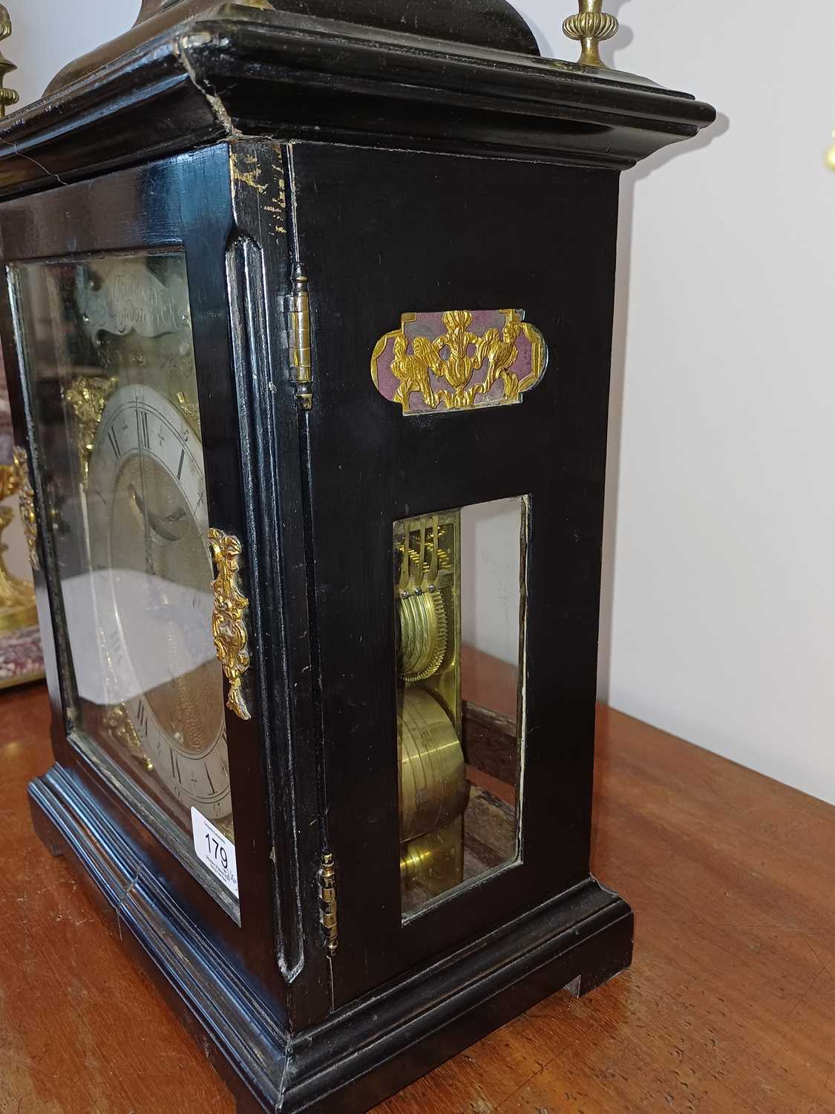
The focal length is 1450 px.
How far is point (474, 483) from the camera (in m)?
0.537
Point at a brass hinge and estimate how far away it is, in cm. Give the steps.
Position in the image: (300, 336)
Endpoints: (298, 263), (304, 409)
Apparent span = √((304 - 298)² + (409 - 263)²) = 146 px
Real span ≈ 4.8 cm
Depth = focal length · real span / apparent span = 1450 · 4.8 / 146 = 47.7 cm
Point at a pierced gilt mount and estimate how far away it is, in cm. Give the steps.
Position in the image: (229, 617)
Endpoints: (220, 530), (240, 717)
Apparent span = √((240 - 220)² + (717 - 530)²) = 188 px
Real span ≈ 6.6 cm
Depth = focal length · real span / apparent span = 1450 · 6.6 / 188 = 50.9 cm
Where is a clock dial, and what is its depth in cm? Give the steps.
Position in the image: (131, 532)
Endpoints: (96, 260), (207, 884)
Apparent span = √((207 - 96)² + (884 - 260)²) = 634 px
Real span ≈ 27.2 cm
Depth = focal length · real span / apparent span = 1450 · 27.2 / 634 = 62.2 cm
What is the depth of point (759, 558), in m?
0.781
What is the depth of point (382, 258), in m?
0.491
